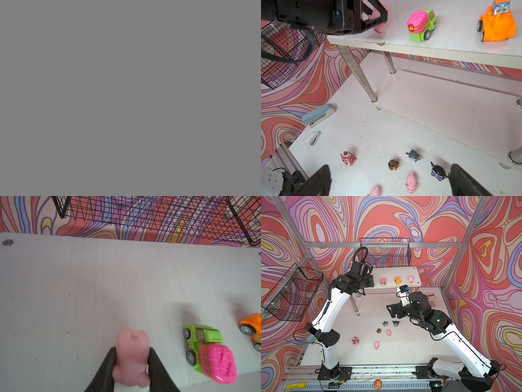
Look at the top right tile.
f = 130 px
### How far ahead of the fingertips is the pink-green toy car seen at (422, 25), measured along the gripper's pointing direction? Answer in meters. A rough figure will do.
Still 0.15 meters.

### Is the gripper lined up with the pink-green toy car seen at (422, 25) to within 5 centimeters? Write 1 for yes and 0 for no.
0

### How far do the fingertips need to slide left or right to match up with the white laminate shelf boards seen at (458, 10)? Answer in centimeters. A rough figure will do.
Should be 12 centimeters right.

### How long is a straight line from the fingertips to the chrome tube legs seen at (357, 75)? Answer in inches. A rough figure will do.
About 15 inches.

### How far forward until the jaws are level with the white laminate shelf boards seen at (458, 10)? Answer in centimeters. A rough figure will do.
Around 21 centimeters to go.

